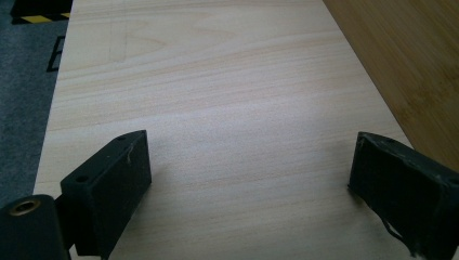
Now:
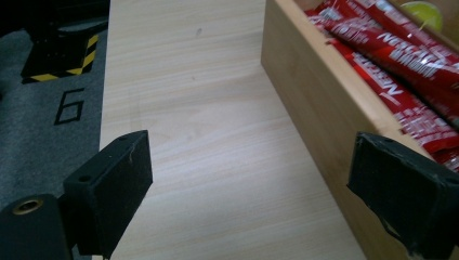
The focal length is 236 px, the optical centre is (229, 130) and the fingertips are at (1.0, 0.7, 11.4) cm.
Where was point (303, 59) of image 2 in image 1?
out of view
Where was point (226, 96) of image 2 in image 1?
[250, 1]
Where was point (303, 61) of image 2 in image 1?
out of view
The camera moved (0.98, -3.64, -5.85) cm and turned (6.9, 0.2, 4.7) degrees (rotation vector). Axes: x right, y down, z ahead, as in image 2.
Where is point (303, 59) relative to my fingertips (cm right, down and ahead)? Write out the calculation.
In image 1: out of view, so can't triangulate
Depth by eye ~ 15.9 cm
Right of the camera = (x - centre x) * depth / focal length = (303 - 229) * 15.9 / 236 = 5.0 cm
Down from the camera = (y - centre y) * depth / focal length = (59 - 130) * 15.9 / 236 = -4.8 cm
Offset = (right, down, depth) - fingertips = (5.0, -4.8, 15.9) - (1.0, 0.7, 11.4) = (4.0, -5.5, 4.5) cm
Between the fingers? no
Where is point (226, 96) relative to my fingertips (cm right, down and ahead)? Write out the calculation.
In image 1: (250, 1)
Lens distortion: small
With the camera's turn undone = (250, 1) rotated by (-6.9, -0.2, -4.7) degrees = (239, 35)
Parallax in y = 35 - 96 = -61 px
Pixels from centre = 35 - 130 = -95 px
Depth = (focal length * move down - pixels from centre * move ahead) / parallax = (236 * (-3.64) - (-95) * (-5.85)) / (-61) = (-859.04 - 555.75) / (-61) = -1414.79 / (-61) = 23.2 cm
Right of the camera = (x - centre x) * depth / focal length = (226 - 229) * 23.2 / 236 = -0.3 cm
Down from the camera = (y - centre y) * depth / focal length = (96 - 130) * 23.2 / 236 = -3.3 cm
Offset = (right, down, depth) - fingertips = (-0.3, -3.3, 23.2) - (1.0, 0.7, 11.4) = (-1.3, -4.0, 11.8) cm
Between the fingers? no
